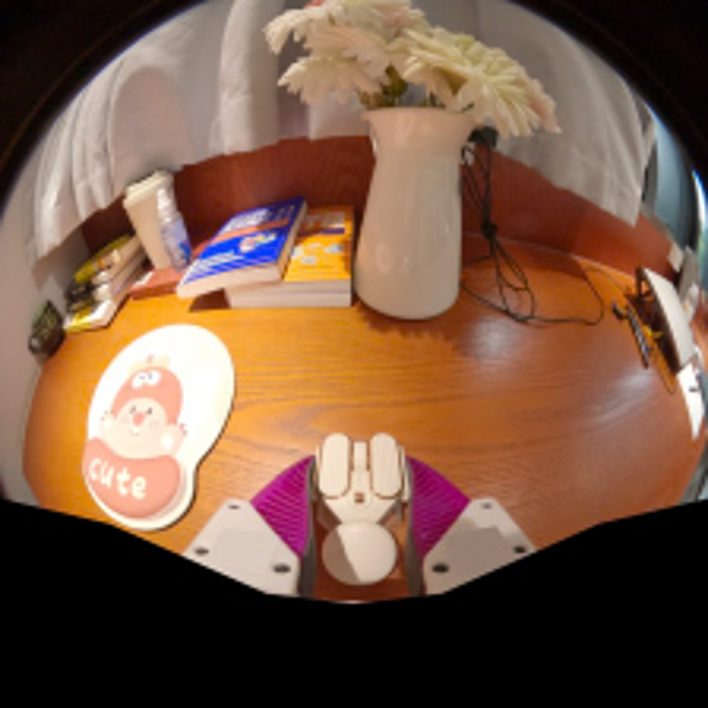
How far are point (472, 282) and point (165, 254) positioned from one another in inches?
18.40

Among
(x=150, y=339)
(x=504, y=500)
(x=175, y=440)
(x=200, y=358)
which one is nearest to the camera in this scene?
(x=504, y=500)

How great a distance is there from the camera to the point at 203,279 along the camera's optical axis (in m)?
0.281

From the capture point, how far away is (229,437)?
0.703 feet

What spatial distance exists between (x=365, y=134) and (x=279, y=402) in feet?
1.075

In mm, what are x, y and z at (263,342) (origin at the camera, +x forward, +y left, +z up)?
(284, 96, 11)

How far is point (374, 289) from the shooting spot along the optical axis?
0.939 ft

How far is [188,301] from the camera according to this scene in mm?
336

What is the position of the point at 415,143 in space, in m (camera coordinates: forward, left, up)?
(0.172, -0.050, 0.170)

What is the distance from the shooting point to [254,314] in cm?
31.2

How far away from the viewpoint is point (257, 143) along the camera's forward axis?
0.209 metres

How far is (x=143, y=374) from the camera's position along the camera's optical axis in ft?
0.830

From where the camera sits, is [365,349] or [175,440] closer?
[175,440]

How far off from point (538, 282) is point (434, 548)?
1.407 feet

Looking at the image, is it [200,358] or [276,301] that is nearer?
[200,358]

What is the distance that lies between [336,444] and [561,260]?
0.557 metres

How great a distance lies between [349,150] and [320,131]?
11.2 centimetres

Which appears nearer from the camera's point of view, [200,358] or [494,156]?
[200,358]

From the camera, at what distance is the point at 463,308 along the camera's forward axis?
31.3cm

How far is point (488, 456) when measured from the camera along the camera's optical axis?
199mm

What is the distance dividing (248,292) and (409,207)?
19.8 cm

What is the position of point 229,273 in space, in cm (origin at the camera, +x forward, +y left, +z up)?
(27.6, 13.9, 8.9)

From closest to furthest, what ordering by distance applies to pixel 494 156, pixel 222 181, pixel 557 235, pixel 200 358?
pixel 200 358 < pixel 494 156 < pixel 222 181 < pixel 557 235
